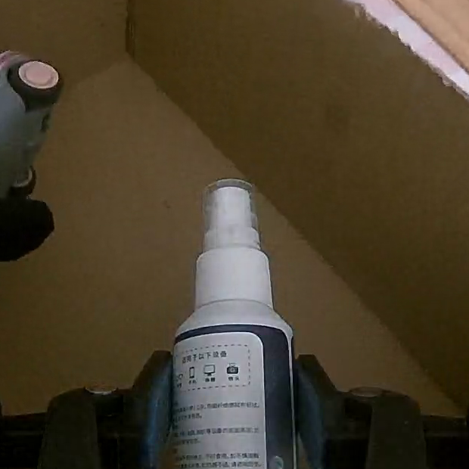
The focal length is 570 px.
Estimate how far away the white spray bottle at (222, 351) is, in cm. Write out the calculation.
Real size ≈ 2.7 cm
Opposite edges: (173, 353), (292, 350)
Size in the image = √((292 - 173)² + (353 - 350)²) = 119 px
Depth = focal length × real size / size in the image = 570 × 2.7 / 119 = 12.9 cm
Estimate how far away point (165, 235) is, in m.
0.230
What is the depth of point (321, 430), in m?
0.096
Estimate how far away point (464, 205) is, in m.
0.155
